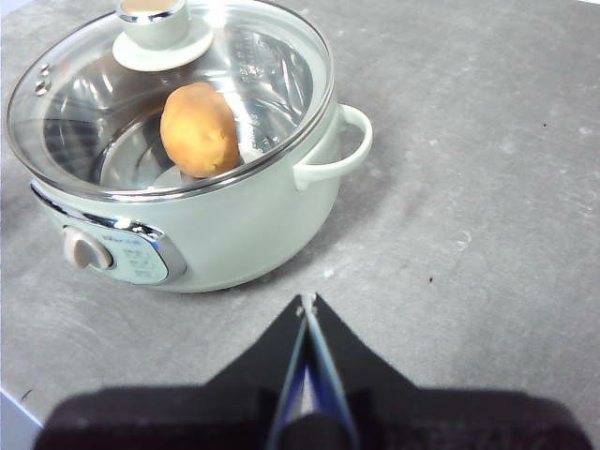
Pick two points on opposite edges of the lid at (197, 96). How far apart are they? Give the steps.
Physical size ~ 22.9 cm
Opposite edges: (7, 126), (331, 76)
Size in pixels = sqrt((331 - 7)**2 + (126 - 76)**2) = 328 px
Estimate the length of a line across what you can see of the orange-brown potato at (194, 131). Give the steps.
Physical size ~ 5.9 cm
Opposite edges: (163, 139), (233, 121)
Size in pixels = sqrt((233 - 163)**2 + (139 - 121)**2) = 72 px
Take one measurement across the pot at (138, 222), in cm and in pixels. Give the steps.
Physical size ~ 21.7 cm
Opposite edges: (47, 212), (332, 70)
Size in pixels = sqrt((332 - 47)**2 + (212 - 70)**2) = 318 px
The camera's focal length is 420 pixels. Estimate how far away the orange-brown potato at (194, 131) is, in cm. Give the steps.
Depth = focal length * physical size / size in pixels = 420 * 5.9 / 72 = 34.4 cm
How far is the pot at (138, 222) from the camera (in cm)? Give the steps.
Depth = focal length * physical size / size in pixels = 420 * 21.7 / 318 = 28.7 cm
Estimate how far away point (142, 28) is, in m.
0.272
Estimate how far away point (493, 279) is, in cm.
35.5
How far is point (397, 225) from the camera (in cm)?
39.4
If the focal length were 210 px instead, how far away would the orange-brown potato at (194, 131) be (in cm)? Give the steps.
Depth = focal length * physical size / size in pixels = 210 * 5.9 / 72 = 17.2 cm
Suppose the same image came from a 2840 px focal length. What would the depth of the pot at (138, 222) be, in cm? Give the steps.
Depth = focal length * physical size / size in pixels = 2840 * 21.7 / 318 = 193.8 cm
